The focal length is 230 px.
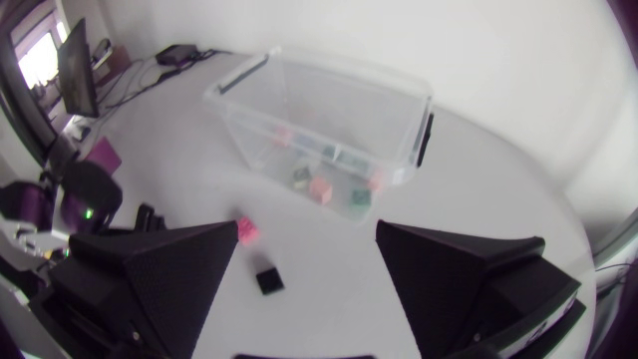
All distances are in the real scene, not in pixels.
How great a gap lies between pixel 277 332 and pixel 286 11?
752mm

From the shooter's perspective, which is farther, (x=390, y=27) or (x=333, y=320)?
(x=390, y=27)

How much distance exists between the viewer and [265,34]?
637 millimetres

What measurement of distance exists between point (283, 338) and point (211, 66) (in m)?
0.827

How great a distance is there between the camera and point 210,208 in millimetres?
401

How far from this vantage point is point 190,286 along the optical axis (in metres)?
0.065

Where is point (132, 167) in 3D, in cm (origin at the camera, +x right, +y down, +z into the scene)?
(-45.9, -0.3, 45.4)

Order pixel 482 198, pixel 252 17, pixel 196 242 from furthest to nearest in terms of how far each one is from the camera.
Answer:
1. pixel 252 17
2. pixel 482 198
3. pixel 196 242

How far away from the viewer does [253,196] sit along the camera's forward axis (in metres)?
0.415

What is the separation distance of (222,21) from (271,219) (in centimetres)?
71.1

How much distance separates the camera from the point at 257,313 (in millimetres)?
247

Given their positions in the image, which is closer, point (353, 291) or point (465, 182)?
point (353, 291)

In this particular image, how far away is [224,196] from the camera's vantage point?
415mm

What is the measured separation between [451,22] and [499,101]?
0.245 m

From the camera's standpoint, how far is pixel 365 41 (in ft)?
1.725

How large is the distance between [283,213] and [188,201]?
0.196 metres

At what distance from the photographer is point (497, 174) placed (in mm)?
407

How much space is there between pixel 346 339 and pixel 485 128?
2.045 ft

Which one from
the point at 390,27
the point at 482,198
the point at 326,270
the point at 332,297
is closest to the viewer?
the point at 332,297

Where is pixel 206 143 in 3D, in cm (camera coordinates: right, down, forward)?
(-24.5, -5.9, 49.8)

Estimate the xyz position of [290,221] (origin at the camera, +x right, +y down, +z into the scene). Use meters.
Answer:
(-0.034, 0.094, 0.387)

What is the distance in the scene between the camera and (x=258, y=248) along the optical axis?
354mm

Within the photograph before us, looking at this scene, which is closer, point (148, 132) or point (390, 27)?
point (390, 27)
